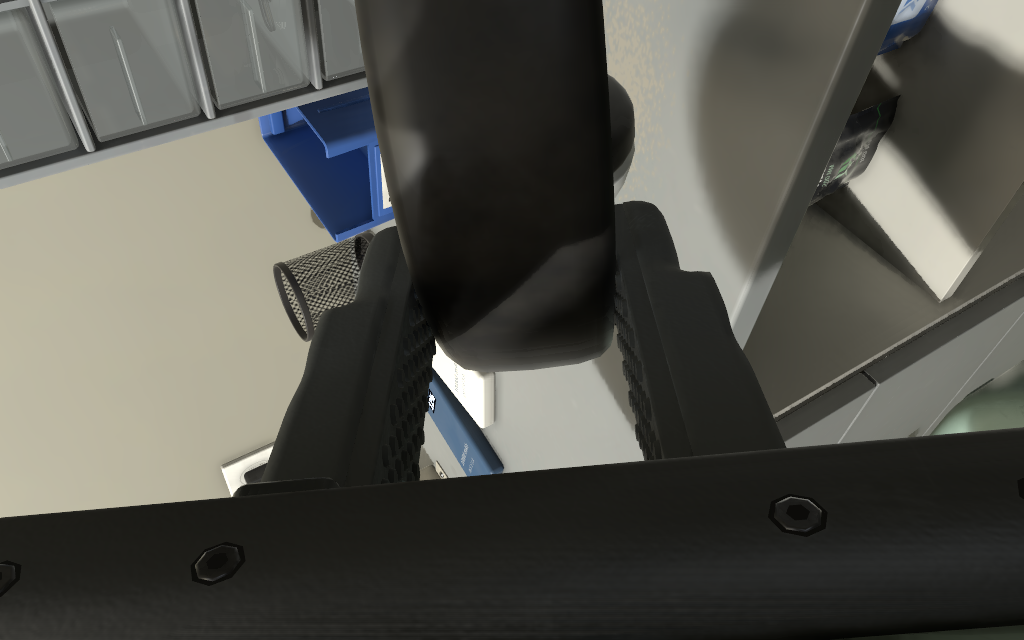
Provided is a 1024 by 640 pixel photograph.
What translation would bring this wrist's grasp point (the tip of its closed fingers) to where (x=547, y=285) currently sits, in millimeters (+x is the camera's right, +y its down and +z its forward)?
(4, 6, -28)

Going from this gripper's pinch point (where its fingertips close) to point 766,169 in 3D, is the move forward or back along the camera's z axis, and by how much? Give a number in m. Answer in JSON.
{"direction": "forward", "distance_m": 0.176}

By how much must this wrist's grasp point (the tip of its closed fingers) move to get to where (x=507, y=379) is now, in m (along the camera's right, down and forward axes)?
(-0.005, 0.060, 0.502)

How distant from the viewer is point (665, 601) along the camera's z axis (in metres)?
0.064

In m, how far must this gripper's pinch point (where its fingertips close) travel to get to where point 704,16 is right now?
0.221

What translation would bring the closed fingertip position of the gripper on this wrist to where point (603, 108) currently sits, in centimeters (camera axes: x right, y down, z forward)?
(1.2, -1.8, -4.6)

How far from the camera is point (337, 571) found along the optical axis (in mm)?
70

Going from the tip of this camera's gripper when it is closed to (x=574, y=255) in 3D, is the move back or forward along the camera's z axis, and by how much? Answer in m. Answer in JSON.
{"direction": "back", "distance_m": 0.033}

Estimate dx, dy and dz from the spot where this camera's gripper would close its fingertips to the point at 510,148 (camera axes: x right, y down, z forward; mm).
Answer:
(-2, -12, -46)

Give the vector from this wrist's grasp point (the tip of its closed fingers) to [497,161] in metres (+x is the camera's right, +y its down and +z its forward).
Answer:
(-0.003, -0.011, -0.045)

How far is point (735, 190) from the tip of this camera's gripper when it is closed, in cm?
22.3

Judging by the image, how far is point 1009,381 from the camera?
0.391m

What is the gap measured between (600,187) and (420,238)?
0.029 metres

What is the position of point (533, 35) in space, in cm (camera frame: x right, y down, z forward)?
(0.3, -3.9, 11.2)

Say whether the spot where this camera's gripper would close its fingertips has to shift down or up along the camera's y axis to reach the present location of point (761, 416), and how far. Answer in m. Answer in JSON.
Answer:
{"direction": "down", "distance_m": 0.024}

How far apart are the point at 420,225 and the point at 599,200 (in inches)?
1.08

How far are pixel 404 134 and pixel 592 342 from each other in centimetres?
5.9

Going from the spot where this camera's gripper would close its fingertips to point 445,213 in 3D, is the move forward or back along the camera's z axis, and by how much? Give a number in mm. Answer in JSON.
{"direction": "back", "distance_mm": 40}

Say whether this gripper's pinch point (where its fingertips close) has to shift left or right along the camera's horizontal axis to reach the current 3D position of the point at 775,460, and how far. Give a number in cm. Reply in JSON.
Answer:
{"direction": "right", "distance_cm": 2.3}

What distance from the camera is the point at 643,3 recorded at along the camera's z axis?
0.365 m
